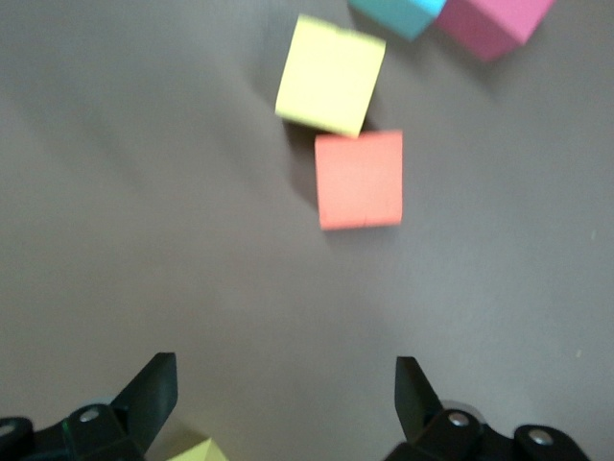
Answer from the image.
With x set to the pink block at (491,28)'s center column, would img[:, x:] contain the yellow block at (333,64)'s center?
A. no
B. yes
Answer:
A. no
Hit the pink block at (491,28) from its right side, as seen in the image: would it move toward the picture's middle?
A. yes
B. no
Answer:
A. yes
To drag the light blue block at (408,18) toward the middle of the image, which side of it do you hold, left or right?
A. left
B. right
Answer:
A. left
